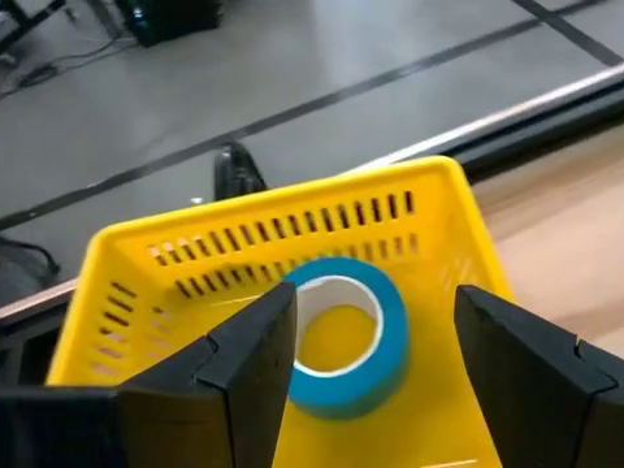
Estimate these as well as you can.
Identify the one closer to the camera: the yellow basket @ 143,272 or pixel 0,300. The yellow basket @ 143,272 is closer.
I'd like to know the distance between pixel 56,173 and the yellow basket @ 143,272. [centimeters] ~194.8 centimeters
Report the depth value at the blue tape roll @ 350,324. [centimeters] I'd estimate 19.1 centimeters.
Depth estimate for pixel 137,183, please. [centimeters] About 167.3 centimeters from the camera.
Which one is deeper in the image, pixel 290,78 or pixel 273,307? I think pixel 290,78.
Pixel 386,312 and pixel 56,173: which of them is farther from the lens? Pixel 56,173, I'd say.
